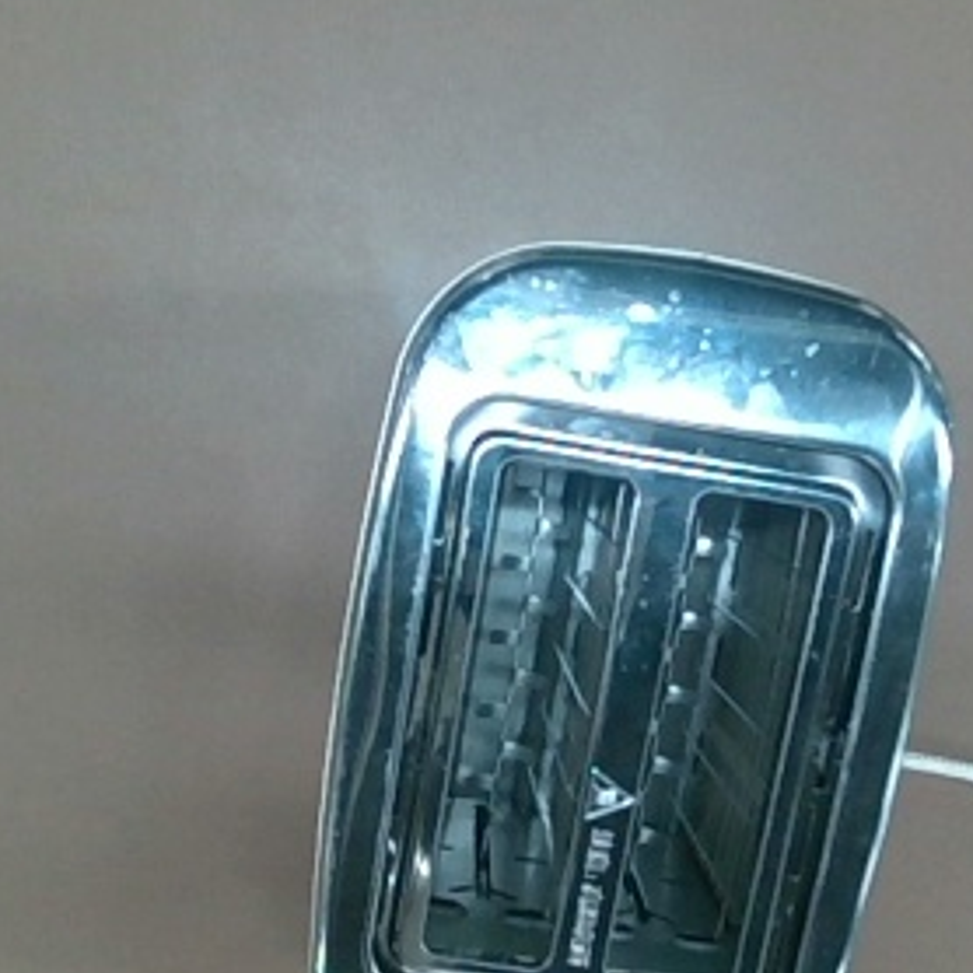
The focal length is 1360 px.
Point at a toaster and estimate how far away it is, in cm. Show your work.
Location: (628, 740)
Edges: (342, 651), (904, 752)
Size in pixels = sqrt((904 - 342)^2 + (752 - 651)^2) = 571 px
Actual size: about 15.4 cm
Distance from the camera = focal length * actual size / size in pixels = 1360 * 15.4 / 571 = 36.7 cm
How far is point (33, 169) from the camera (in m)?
0.51
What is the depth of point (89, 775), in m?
0.55
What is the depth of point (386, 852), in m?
0.37
